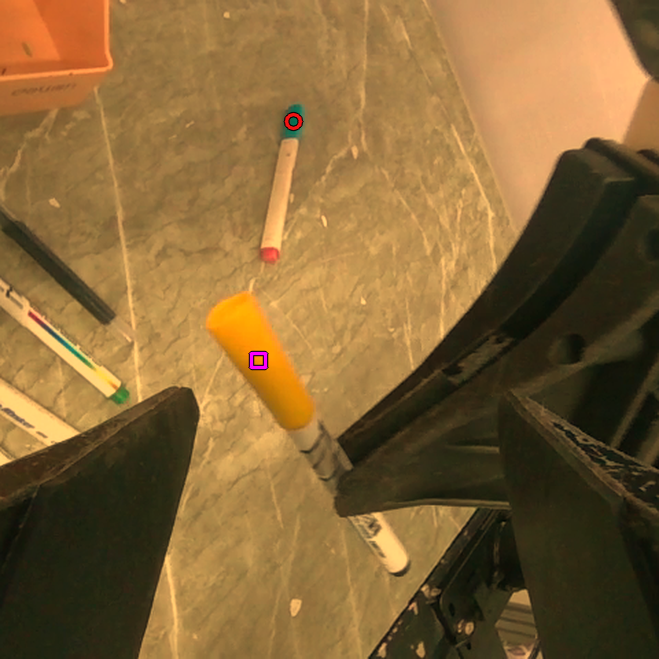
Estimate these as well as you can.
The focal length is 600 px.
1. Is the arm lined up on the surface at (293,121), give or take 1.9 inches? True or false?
false
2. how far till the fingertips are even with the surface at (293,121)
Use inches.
roughly 11.9 inches
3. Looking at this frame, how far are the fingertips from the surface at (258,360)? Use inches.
roughly 1.0 inches
